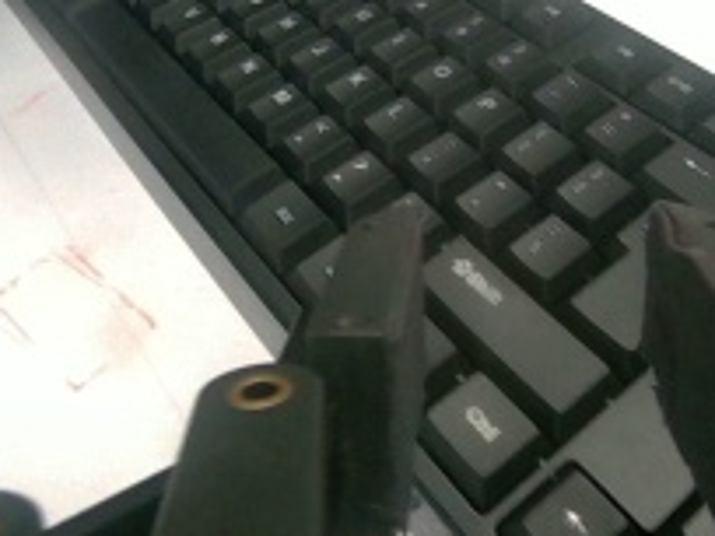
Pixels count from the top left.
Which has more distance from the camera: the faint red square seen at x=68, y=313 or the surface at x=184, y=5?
surface at x=184, y=5

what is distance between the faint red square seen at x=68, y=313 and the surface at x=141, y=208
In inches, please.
1.4

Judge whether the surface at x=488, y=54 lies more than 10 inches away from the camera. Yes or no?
no

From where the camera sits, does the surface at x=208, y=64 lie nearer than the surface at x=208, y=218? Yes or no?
no

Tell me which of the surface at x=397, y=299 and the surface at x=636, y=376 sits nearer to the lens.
surface at x=397, y=299

